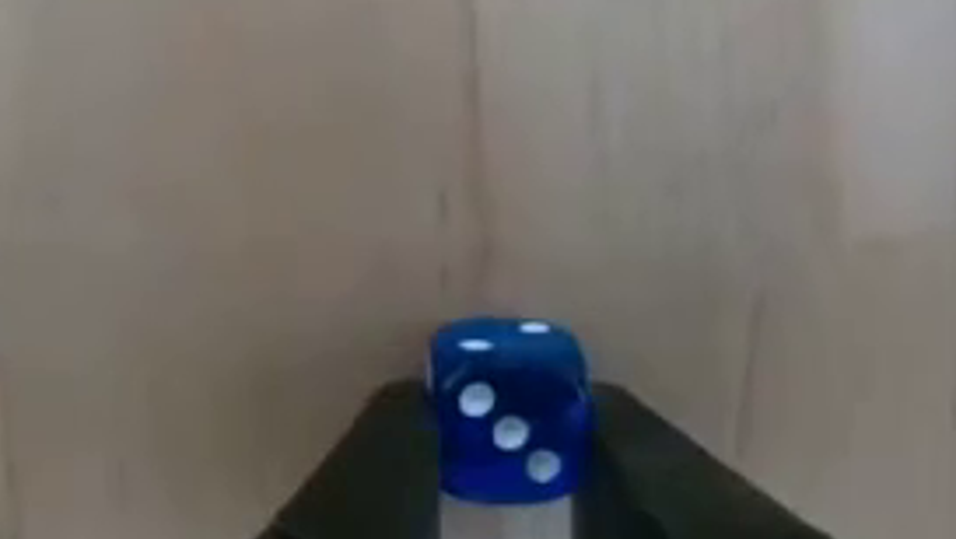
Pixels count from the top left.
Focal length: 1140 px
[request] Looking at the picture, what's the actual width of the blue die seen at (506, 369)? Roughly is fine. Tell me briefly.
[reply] roughly 13 mm
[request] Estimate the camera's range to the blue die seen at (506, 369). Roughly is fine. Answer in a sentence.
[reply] It's 99 mm away.
